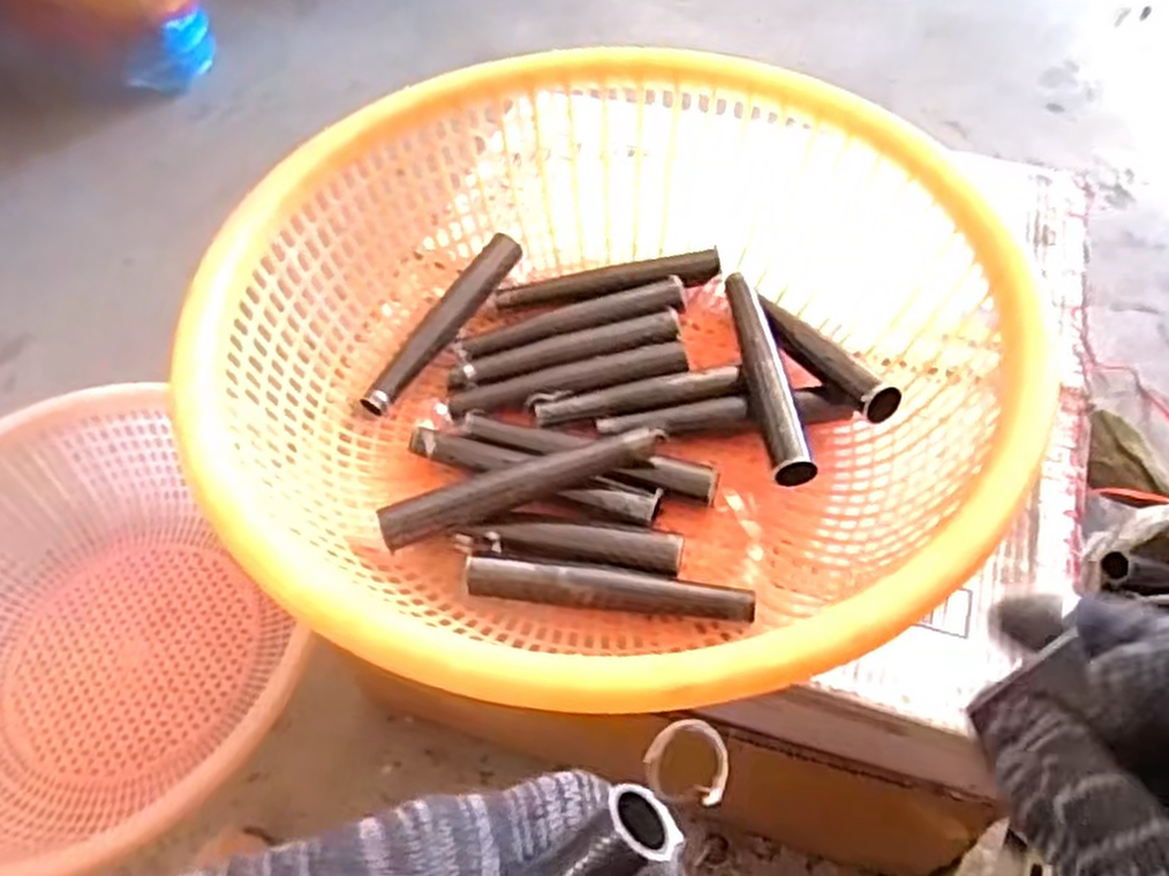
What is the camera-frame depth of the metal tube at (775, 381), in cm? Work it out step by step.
Edges: (731, 273), (798, 486)
Real size parallel to the image plane ≈ 12.6 cm
Apparent size = √((798 - 731)² + (486 - 273)²) = 223 px
Focal length ≈ 870 px
Distance from the camera = focal length · real size / apparent size = 870 · 12.6 / 223 = 49.2 cm
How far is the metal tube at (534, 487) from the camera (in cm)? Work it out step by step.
Edges: (380, 532), (663, 435)
Real size parallel to the image plane ≈ 15.9 cm
Apparent size = √((663 - 380)² + (532 - 435)²) = 299 px
Distance from the camera = focal length · real size / apparent size = 870 · 15.9 / 299 = 46.3 cm
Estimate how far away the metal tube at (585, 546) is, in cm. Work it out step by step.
Edges: (468, 528), (681, 557)
Real size parallel to the image plane ≈ 11.4 cm
Apparent size = √((681 - 468)² + (557 - 528)²) = 215 px
Distance from the camera = focal length · real size / apparent size = 870 · 11.4 / 215 = 46.1 cm
